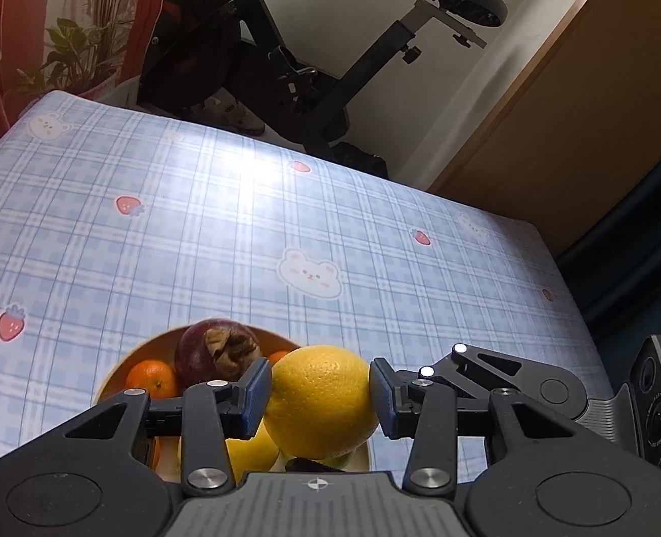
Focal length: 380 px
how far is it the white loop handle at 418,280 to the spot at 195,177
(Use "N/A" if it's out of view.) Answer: N/A
is there a dark mangosteen here Answer: yes
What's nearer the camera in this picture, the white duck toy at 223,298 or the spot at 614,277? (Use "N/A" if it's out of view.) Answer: N/A
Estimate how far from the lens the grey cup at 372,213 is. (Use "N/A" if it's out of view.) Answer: N/A
Any table in view? Answer: yes
From where this photo was taken, how far away is the exercise bike at 276,61? (Use "N/A" if it's out of view.) Answer: 754 mm
